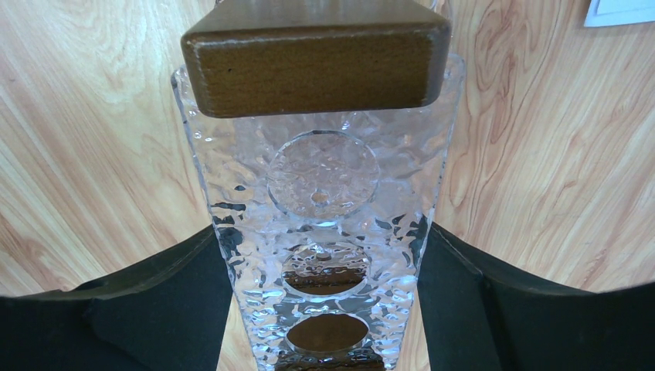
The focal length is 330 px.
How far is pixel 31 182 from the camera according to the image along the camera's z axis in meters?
0.189

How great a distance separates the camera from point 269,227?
101 millimetres

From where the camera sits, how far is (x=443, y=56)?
0.242ft

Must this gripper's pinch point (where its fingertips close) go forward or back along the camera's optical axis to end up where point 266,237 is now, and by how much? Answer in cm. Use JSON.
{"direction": "back", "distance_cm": 4.6}

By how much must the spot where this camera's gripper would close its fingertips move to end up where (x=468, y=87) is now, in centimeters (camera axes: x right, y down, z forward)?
(8.4, -7.0, 3.0)

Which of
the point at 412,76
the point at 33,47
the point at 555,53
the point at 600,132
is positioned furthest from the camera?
the point at 600,132

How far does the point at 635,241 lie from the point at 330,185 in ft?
1.043

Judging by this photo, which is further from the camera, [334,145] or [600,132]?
[600,132]

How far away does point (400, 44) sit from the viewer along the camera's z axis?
7.0 centimetres

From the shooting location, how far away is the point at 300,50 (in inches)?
2.68

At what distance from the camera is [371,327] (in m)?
0.135

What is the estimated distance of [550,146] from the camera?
0.684ft

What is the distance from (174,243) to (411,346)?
263 mm

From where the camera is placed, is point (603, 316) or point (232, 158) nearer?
point (603, 316)

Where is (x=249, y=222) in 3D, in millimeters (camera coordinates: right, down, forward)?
(-23, 12, 100)

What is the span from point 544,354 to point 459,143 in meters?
0.159

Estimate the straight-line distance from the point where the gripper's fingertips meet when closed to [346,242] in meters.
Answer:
0.044

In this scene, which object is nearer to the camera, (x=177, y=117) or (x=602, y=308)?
(x=602, y=308)

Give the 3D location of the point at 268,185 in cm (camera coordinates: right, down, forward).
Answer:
(-1.5, 0.1, 9.2)

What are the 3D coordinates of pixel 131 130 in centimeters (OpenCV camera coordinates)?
(-10.3, -2.9, 17.6)

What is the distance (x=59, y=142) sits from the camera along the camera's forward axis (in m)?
0.177

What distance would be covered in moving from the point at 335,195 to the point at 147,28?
0.402ft

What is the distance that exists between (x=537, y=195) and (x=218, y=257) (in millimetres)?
222

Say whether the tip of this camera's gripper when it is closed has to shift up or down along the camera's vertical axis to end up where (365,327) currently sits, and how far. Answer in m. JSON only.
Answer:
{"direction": "down", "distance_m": 0.040}

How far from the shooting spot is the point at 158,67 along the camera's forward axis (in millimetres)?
159

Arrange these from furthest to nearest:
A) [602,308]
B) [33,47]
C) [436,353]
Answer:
[33,47], [436,353], [602,308]

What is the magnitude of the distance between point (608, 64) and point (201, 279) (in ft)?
0.749
